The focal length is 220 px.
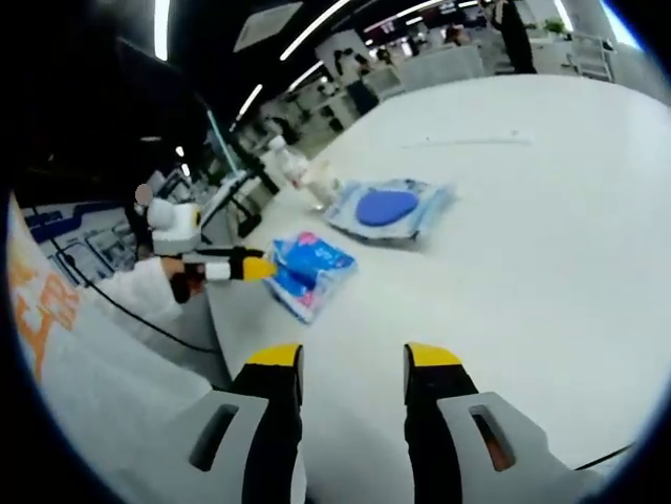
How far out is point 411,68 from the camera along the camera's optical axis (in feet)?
2.680

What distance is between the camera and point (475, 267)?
195mm

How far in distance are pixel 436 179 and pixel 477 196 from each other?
8.6 cm

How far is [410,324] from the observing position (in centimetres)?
19.8

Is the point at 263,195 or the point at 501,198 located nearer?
the point at 501,198

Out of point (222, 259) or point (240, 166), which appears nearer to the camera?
point (222, 259)

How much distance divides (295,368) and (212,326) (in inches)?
20.28

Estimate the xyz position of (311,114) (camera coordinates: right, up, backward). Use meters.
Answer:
(-0.765, 2.773, -4.041)

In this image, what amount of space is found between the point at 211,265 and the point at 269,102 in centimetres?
499.4

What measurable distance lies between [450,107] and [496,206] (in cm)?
45.6

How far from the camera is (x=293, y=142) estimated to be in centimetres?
432.3

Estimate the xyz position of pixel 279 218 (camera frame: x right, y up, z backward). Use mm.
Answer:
(-182, 74, -566)

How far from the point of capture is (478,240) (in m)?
0.210

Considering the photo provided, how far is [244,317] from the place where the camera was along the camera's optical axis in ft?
1.168

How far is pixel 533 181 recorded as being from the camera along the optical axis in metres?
0.206

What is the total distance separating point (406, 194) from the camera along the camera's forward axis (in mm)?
313

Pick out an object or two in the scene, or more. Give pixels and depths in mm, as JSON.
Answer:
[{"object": "wipes pack", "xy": [386, 208], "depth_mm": 316}, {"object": "tissue pack", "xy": [309, 268], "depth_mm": 290}]
